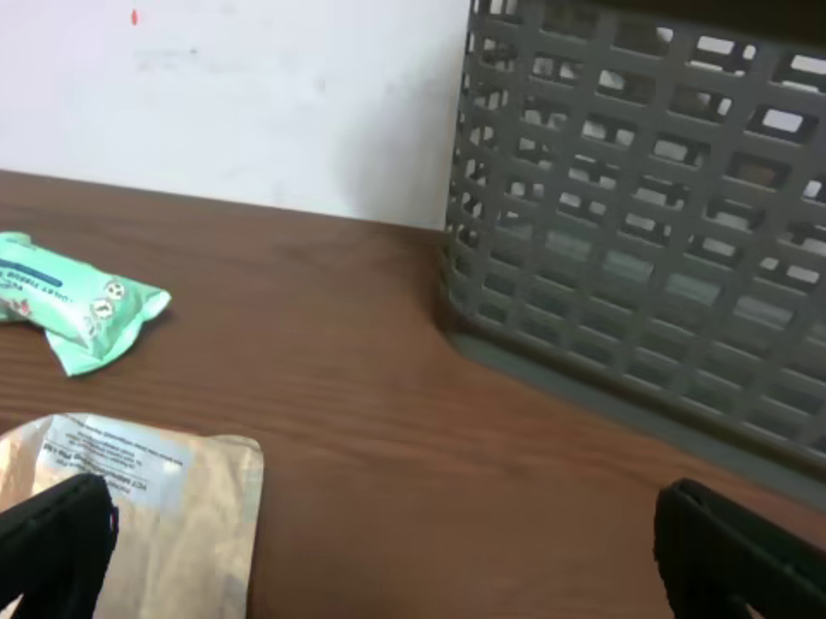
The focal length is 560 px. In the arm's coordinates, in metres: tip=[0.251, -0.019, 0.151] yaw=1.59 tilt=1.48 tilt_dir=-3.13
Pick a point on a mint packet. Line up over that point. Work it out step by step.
Mint packet: at (45, 301)
Spot straight below the gripper: below the picture
Error right in the picture ≈ -0.192 m
Error up in the picture ≈ 0.232 m
Picture right, in the arm's axes = (cos(yaw), sin(yaw)) = (cos(1.59), sin(1.59)) = (-0.019, 1.000)
Picture up, in the arm's axes = (-sin(yaw), cos(yaw)) = (-1.000, -0.019)
Move = error right * picture right + error up * picture up = -0.192 * (-0.019, 1.000) + 0.232 * (-1.000, -0.019) = (-0.228, -0.196) m
New position = tip + move = (0.251, -0.019) + (-0.228, -0.196) = (0.023, -0.215) m
Length of the move = sqrt((-0.228)^2 + (-0.196)^2) = 0.301 m
Lined up already (within 0.02 m)? 0.301 >= 0.02, so no
